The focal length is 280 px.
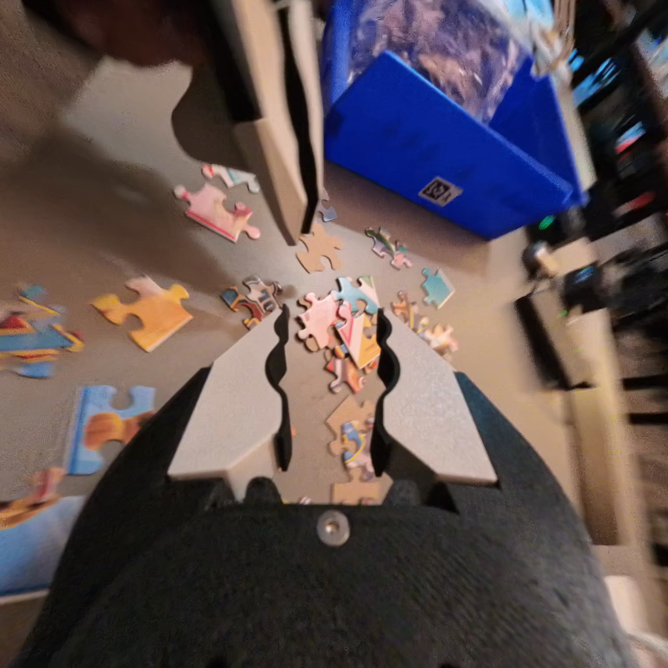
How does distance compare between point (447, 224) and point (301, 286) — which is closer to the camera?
point (301, 286)

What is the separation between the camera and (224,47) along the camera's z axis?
93 millimetres

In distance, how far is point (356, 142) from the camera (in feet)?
0.85

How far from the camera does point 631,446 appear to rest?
2019mm

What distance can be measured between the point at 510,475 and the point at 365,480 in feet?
0.56

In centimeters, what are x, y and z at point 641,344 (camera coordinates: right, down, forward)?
(276.0, 9.5, 251.7)

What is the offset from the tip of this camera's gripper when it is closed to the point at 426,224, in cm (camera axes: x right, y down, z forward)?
(11.0, -11.6, 18.0)

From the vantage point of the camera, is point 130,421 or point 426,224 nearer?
point 130,421

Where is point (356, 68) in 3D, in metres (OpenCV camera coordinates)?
(0.023, -0.278, 0.293)

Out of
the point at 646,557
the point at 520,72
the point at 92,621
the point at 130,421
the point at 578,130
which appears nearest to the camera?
the point at 92,621

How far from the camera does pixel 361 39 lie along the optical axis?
0.28 m

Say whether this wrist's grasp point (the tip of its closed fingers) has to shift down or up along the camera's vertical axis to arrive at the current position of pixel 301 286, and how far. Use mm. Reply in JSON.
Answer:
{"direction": "up", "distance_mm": 25}

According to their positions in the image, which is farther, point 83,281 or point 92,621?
point 83,281

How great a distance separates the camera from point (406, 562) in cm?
4.6

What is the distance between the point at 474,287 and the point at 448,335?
9.0cm

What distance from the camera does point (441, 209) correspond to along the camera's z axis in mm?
338

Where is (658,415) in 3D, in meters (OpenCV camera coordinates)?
(1.572, 0.394, 1.358)

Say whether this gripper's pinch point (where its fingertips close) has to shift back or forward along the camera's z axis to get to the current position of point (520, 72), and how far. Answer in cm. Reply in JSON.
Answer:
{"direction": "forward", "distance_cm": 21.1}

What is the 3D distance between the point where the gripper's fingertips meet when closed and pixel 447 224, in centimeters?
27.7

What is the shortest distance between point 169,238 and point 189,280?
0.03 m

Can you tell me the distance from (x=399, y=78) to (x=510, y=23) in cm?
24.9

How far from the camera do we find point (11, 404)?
5.31 inches

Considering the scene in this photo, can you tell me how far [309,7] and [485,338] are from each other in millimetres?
321

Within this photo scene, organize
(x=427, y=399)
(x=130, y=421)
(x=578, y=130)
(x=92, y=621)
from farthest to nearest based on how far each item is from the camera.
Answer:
(x=578, y=130), (x=130, y=421), (x=427, y=399), (x=92, y=621)

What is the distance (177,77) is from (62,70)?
75mm

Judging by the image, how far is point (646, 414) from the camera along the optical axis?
55.01 inches

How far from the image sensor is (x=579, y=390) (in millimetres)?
412
